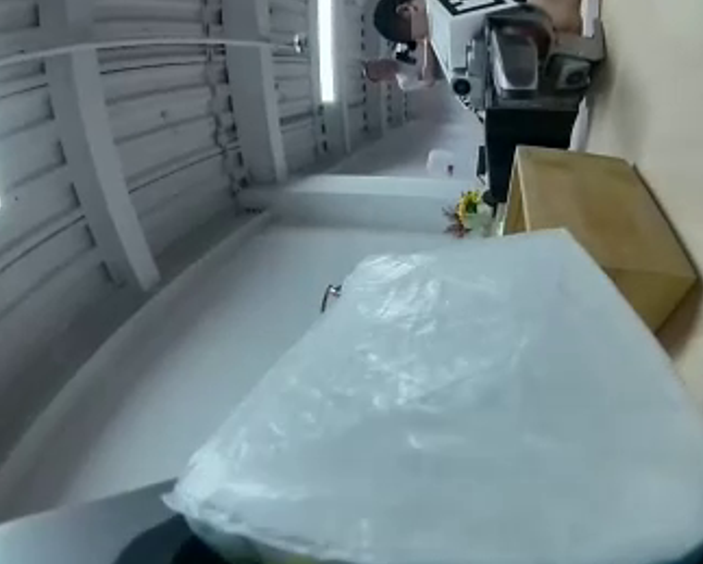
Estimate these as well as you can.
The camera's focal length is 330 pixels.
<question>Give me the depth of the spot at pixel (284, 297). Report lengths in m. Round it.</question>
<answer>1.95 m</answer>
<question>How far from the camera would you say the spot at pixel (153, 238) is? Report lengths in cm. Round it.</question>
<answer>229 cm</answer>
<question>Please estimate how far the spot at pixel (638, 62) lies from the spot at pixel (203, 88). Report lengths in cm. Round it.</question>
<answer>305 cm</answer>
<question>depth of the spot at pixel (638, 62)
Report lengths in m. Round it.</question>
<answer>0.15 m</answer>
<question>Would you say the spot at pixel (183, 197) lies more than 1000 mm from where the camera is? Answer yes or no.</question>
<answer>yes</answer>
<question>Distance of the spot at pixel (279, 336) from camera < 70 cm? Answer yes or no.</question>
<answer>no</answer>
